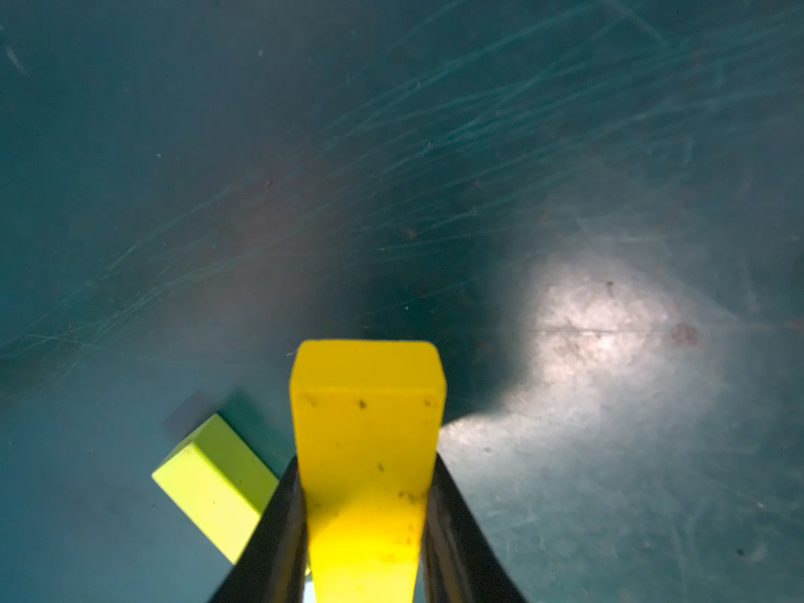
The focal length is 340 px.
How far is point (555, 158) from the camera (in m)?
0.072
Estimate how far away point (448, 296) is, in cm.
8.7
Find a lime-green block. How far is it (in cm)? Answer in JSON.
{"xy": [214, 476], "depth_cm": 11.1}
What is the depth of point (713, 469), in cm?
8.4
